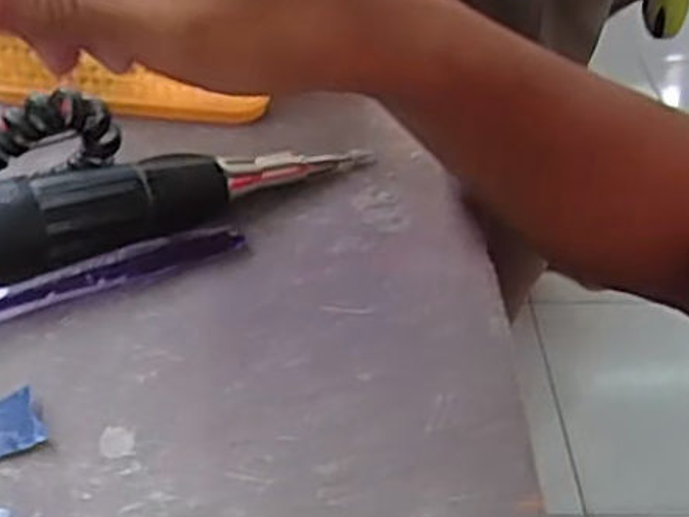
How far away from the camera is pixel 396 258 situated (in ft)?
1.106

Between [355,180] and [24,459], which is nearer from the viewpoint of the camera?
[24,459]

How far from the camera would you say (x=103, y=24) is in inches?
9.36

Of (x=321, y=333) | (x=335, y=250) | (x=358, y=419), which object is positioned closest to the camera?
(x=358, y=419)

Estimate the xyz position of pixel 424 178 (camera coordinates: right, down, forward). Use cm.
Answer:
(3.3, -3.3, 37.7)

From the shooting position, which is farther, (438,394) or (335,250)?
(335,250)

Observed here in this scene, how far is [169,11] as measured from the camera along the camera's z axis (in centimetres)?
24.0

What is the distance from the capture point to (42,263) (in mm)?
312

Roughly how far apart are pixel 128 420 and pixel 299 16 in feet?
0.420

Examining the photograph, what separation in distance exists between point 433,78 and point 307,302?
0.087 m

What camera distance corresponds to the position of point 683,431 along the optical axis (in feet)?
4.089

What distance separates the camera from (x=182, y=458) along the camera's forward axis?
0.865ft

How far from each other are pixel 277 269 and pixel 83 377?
80 mm

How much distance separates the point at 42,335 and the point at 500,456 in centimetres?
15.1

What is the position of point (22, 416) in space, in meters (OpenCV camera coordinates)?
(-0.095, 0.047, 0.266)

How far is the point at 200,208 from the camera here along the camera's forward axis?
33.5cm

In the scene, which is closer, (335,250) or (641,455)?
(335,250)

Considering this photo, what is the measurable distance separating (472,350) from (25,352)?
0.478 feet

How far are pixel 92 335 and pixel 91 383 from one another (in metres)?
0.022

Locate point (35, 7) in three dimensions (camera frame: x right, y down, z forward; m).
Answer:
(-0.078, -0.063, 0.231)

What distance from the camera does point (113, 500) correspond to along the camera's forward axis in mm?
251

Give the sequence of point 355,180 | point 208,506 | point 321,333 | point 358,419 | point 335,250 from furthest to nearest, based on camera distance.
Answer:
point 355,180 → point 335,250 → point 321,333 → point 358,419 → point 208,506

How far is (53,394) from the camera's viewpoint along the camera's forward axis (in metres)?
0.278
